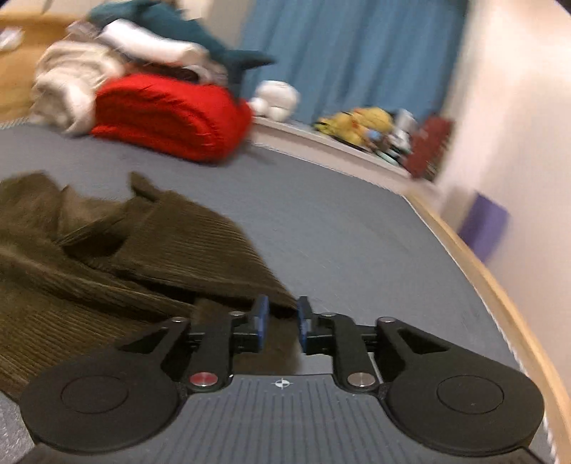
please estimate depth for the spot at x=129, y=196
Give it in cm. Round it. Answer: 49 centimetres.
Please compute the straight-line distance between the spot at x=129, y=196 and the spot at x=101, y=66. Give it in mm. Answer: 727 millimetres.
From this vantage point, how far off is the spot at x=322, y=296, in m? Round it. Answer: 0.41 metres.
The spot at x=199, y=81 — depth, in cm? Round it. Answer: 80 centimetres.
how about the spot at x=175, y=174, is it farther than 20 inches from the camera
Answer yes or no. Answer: Yes.
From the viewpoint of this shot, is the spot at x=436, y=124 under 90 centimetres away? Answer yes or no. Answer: No.
